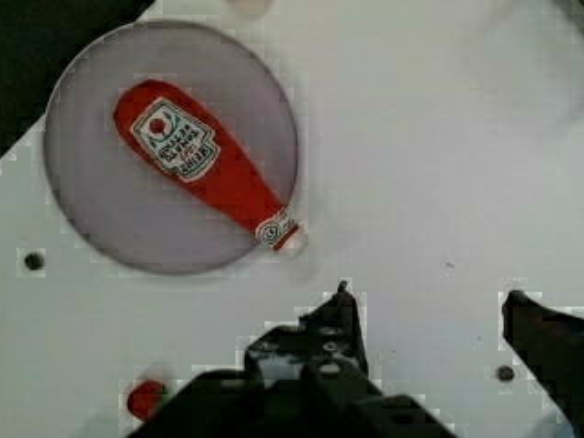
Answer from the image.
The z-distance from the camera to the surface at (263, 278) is 55 cm.
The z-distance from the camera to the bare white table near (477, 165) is 55 cm.
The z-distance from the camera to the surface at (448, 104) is 54 cm.
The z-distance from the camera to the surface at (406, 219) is 54 cm.
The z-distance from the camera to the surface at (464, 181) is 55 cm.
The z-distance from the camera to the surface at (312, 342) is 13 cm.
